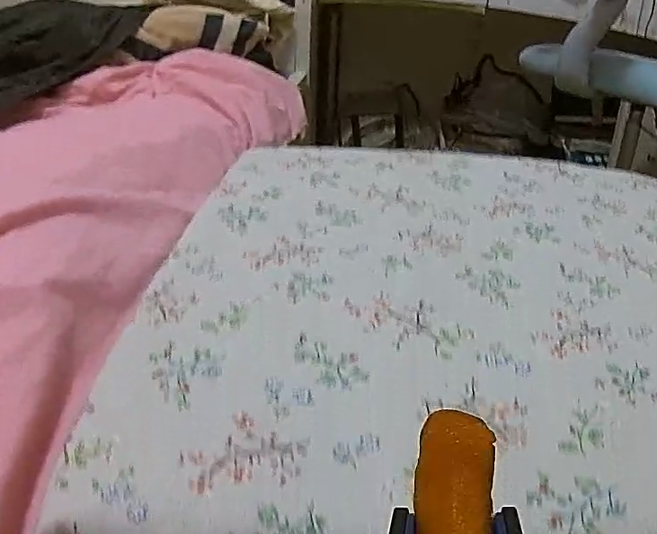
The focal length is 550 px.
In camera coordinates, the spot at pixel (512,69) has a depth of 70in.
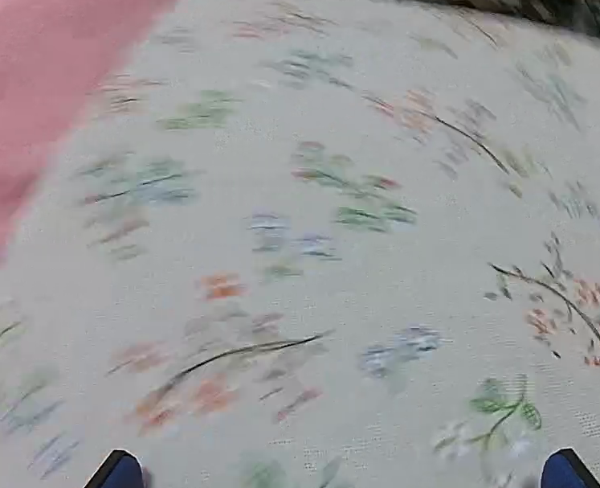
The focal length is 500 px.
In camera coordinates, the spot at pixel (106,174) has a depth of 7in.
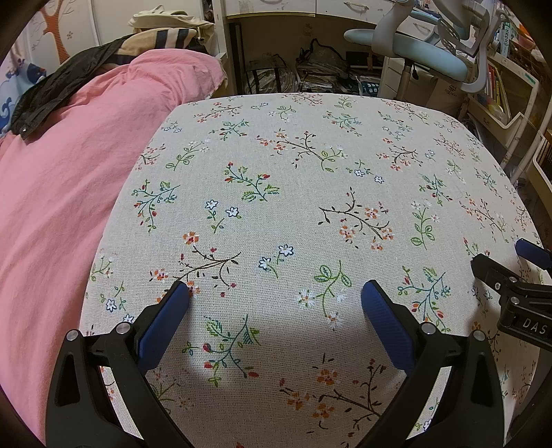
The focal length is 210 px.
In camera coordinates, the spot at pixel (389,144) has a depth of 8in.
